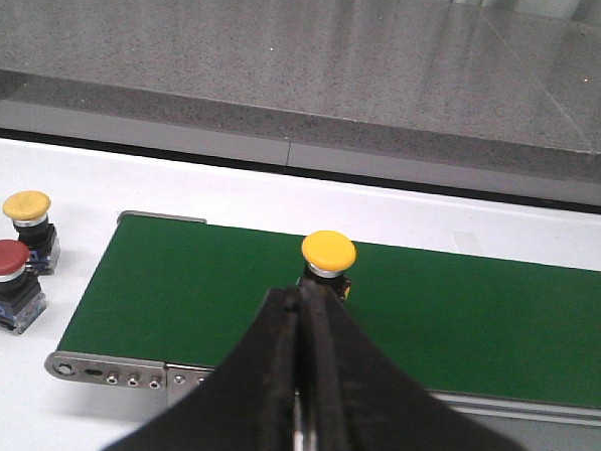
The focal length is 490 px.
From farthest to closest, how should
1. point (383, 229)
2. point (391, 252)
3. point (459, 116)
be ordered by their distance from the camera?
point (459, 116), point (383, 229), point (391, 252)

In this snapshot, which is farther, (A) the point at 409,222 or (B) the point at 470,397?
(A) the point at 409,222

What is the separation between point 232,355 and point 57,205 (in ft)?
1.75

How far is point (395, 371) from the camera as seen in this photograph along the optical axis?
81 mm

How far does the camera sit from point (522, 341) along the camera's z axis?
0.40 meters

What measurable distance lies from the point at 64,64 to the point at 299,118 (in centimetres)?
29.4

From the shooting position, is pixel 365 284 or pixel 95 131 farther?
pixel 95 131

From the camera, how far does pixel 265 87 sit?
63.2 cm

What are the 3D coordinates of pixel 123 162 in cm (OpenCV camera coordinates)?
(-22.6, -8.0, 62.7)

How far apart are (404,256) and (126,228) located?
25.3 centimetres

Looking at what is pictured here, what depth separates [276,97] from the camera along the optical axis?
0.61 metres

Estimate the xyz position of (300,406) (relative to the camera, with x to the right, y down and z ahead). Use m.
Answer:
(0.000, 0.038, 0.106)

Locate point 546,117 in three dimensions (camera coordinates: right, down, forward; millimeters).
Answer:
(336, -148, 679)

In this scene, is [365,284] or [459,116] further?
[459,116]

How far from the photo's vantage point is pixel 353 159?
640 millimetres

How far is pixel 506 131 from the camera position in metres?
0.63

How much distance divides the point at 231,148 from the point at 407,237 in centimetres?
24.9

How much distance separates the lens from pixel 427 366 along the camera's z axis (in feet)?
1.22

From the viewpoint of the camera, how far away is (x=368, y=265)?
0.45m

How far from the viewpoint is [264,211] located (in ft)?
1.94

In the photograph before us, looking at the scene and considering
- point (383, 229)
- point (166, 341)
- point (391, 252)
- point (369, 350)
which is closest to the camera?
point (369, 350)

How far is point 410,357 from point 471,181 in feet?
1.15
